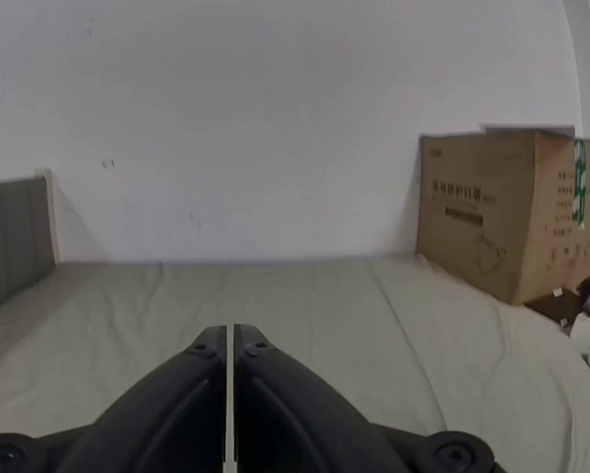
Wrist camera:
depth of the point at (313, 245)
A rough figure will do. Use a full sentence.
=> The z-distance from the camera to the point at (313, 245) is 127 cm.
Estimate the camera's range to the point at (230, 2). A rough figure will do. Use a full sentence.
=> Measured from the camera, the point at (230, 2) is 98 cm away.
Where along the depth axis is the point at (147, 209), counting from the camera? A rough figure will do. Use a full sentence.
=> From the viewpoint of this photo, the point at (147, 209) is 110 cm away.
